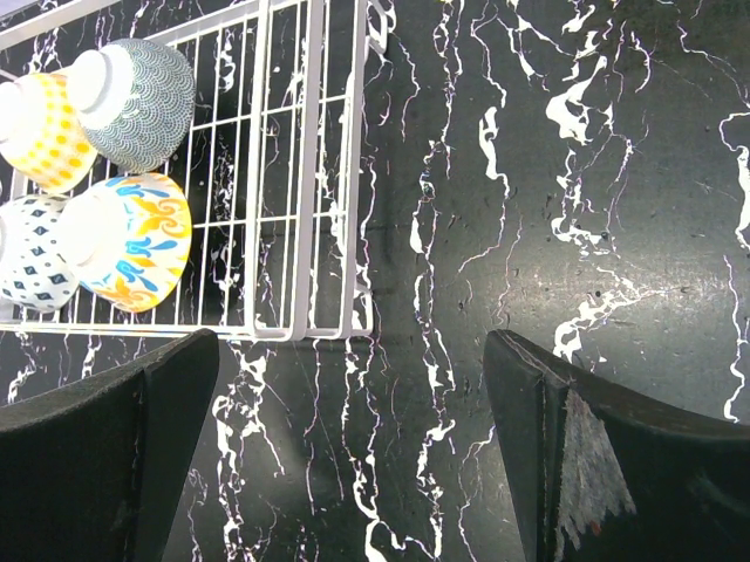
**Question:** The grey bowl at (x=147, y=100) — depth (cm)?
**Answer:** 35.8 cm

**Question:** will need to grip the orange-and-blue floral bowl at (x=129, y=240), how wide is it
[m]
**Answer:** 0.098 m

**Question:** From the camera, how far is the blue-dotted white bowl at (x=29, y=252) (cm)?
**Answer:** 39.4 cm

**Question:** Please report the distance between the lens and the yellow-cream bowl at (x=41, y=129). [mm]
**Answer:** 405 mm

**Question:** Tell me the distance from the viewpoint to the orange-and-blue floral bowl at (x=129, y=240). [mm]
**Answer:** 341 mm

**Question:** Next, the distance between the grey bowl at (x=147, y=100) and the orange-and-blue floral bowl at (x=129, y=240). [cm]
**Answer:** 11.3 cm

